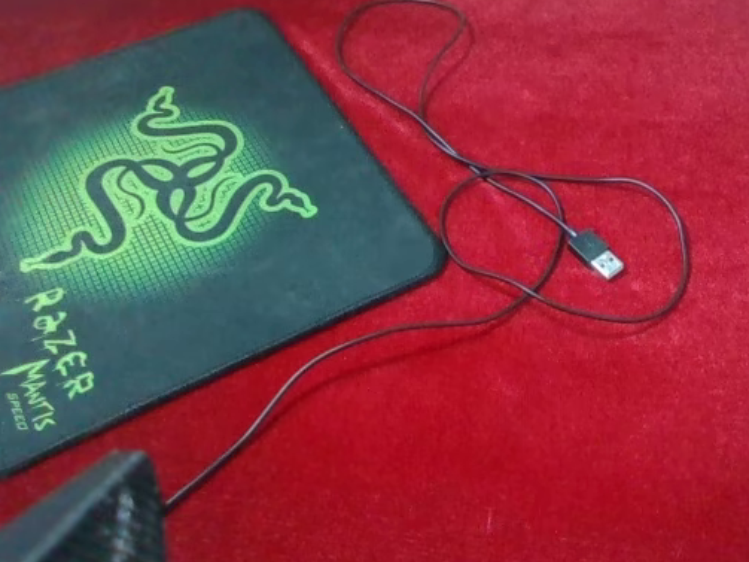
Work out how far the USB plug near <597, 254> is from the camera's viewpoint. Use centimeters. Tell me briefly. It's 46.0 centimeters away.
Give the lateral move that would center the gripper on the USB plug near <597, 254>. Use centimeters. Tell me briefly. That's 6.1 centimeters right.
